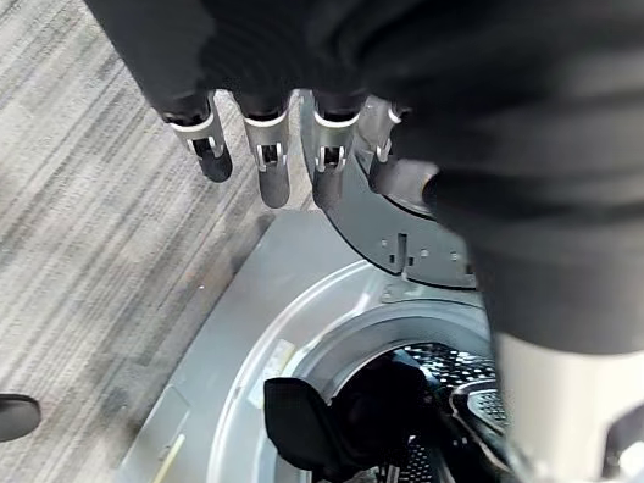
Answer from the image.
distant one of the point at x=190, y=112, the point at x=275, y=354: The point at x=275, y=354.
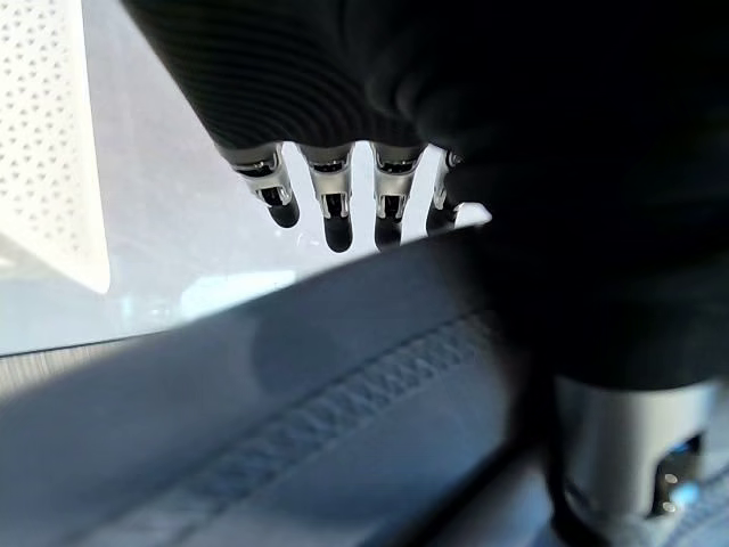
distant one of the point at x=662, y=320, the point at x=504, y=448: The point at x=504, y=448.
